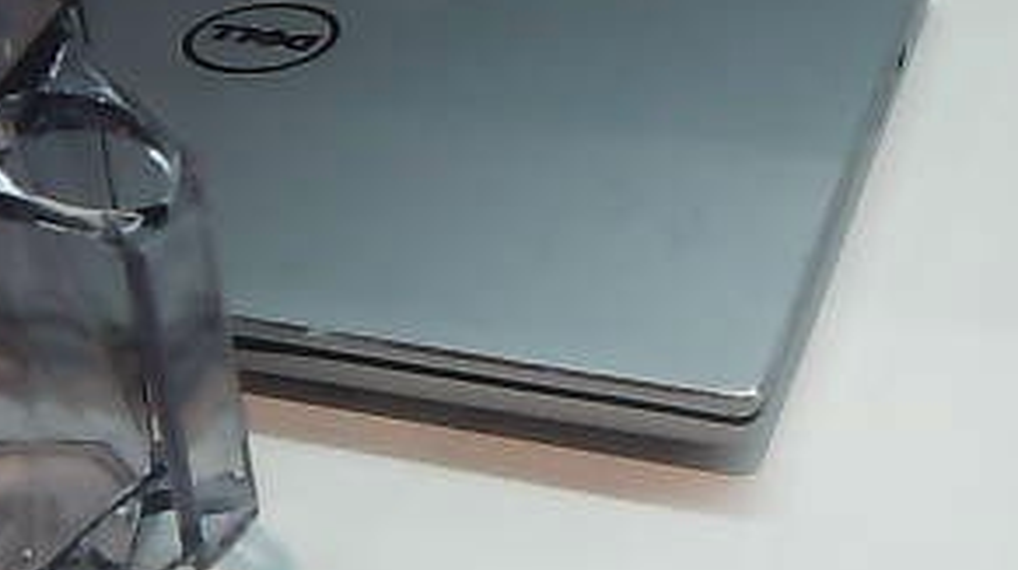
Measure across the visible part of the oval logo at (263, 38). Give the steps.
Actual size ≈ 3.9 cm
Endpoints: (183, 38), (334, 38)
Size in pixels = 334 - 183 = 151 px
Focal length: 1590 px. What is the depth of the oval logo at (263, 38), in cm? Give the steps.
Depth = focal length × actual size / size in pixels = 1590 × 3.9 / 151 = 41.1 cm
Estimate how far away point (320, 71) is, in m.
0.400
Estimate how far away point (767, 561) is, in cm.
29.0
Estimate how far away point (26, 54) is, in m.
0.231
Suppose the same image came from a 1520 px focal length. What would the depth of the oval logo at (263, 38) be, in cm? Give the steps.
Depth = focal length × actual size / size in pixels = 1520 × 3.9 / 151 = 39.3 cm
